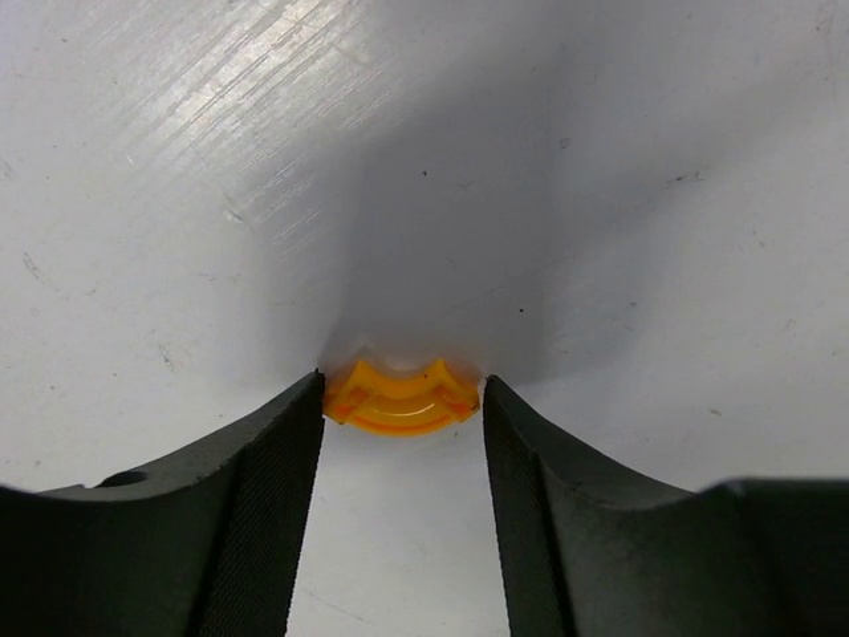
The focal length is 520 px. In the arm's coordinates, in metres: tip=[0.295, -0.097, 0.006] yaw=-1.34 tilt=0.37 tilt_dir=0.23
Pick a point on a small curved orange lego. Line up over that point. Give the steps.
Small curved orange lego: pixel (401, 409)
Spot straight below the gripper: (402, 383)
Offset right in the image ≈ 0.000 m
Offset up in the image ≈ -0.007 m
Image right, in the arm's axes = (cos(yaw), sin(yaw)) = (cos(-1.34), sin(-1.34)) = (0.229, -0.973)
Image up, in the arm's axes = (-sin(yaw), cos(yaw)) = (0.973, 0.229)
Move = offset right × image right + offset up × image up = 0.000 × (0.229, -0.973) + (-0.007) × (0.973, 0.229) = (-0.007, -0.002) m
Target = tip + move = (0.295, -0.097) + (-0.007, -0.002) = (0.288, -0.099) m
Distance to move = √((-0.007)² + (-0.002)²) = 0.007 m
Already lined up (within 0.02 m)? 0.007 < 0.02, so yes
